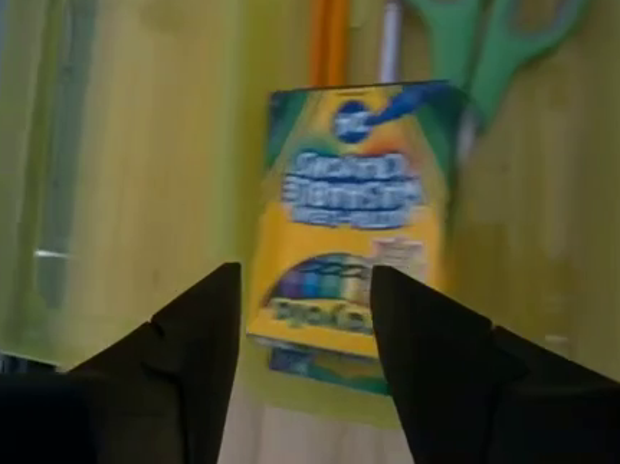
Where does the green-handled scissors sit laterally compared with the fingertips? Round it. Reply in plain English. Roughly 3 in to the right.
